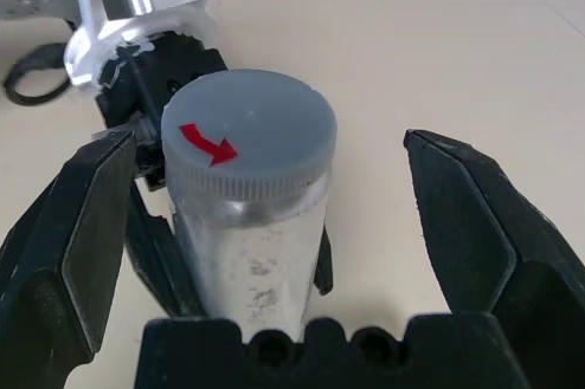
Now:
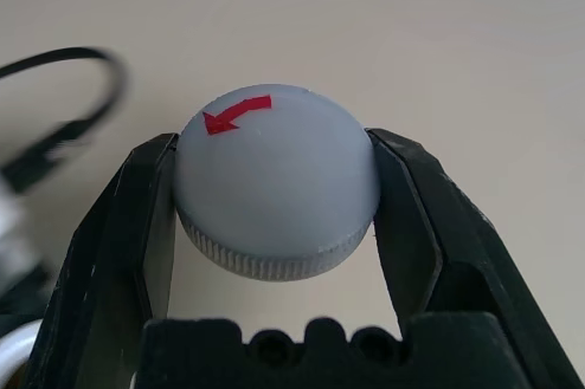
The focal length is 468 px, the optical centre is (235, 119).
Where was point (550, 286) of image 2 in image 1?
out of view
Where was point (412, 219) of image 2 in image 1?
on the gripper
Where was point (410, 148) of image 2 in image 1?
on the gripper
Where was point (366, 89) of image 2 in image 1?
[537, 87]
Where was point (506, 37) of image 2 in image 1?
out of view
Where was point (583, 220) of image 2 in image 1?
out of view
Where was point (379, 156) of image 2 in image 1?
on the gripper
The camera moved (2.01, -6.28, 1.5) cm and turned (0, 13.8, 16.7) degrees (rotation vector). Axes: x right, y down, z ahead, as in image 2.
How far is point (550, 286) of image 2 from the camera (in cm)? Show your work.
Same point in image 1: out of view, so can't triangulate
Depth ≈ 32.1 cm
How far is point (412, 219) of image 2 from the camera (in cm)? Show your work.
Same point in image 1: it moves with the camera, so can't triangulate
Depth ≈ 9.2 cm
